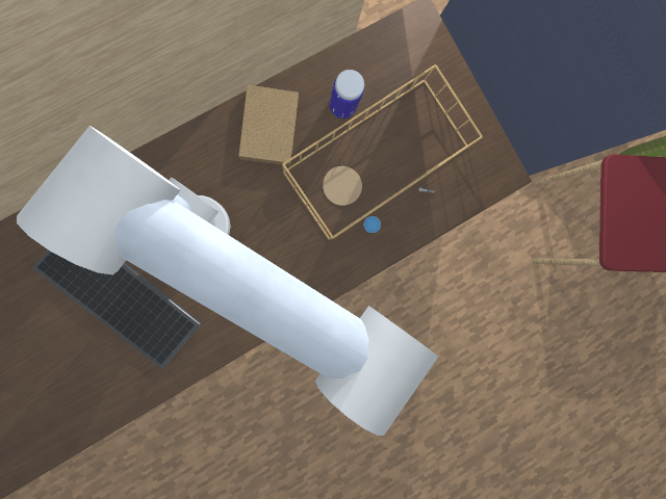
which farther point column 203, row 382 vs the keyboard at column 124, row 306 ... point column 203, row 382
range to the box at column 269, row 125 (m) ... 0.917
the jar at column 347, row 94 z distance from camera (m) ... 0.842
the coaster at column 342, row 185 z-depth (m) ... 0.961
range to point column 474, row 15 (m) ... 1.079
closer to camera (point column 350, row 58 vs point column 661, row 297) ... point column 350, row 58
